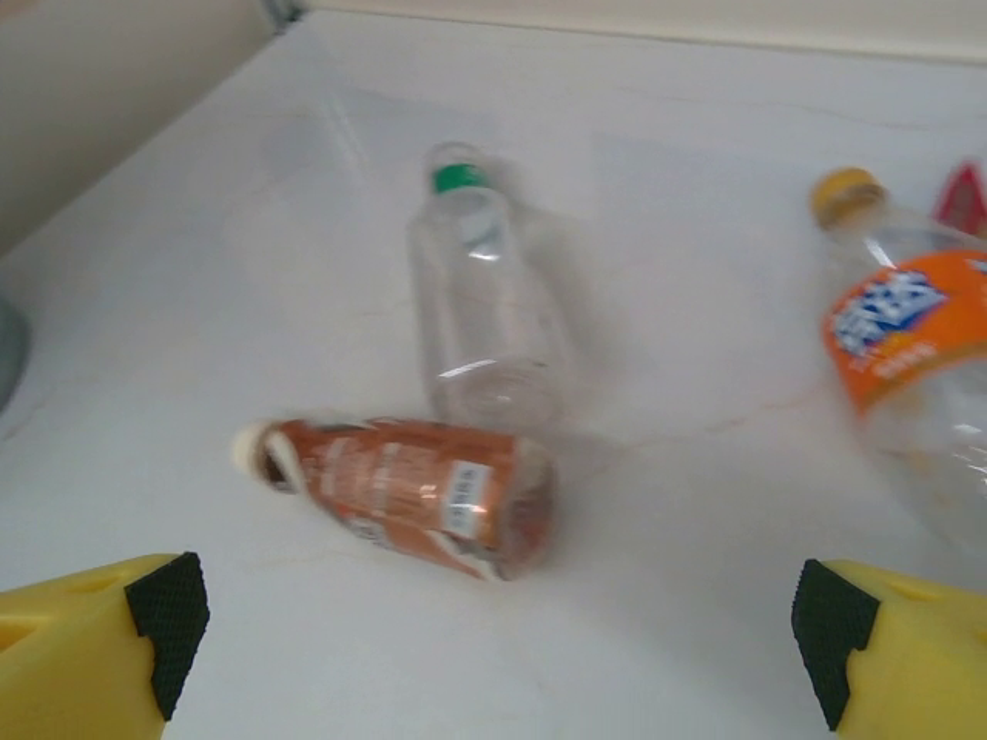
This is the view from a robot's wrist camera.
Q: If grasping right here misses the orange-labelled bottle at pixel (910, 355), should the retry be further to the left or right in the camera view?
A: Right.
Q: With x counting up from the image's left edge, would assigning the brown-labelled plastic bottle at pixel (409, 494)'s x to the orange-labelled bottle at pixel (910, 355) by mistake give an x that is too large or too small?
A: Too small.
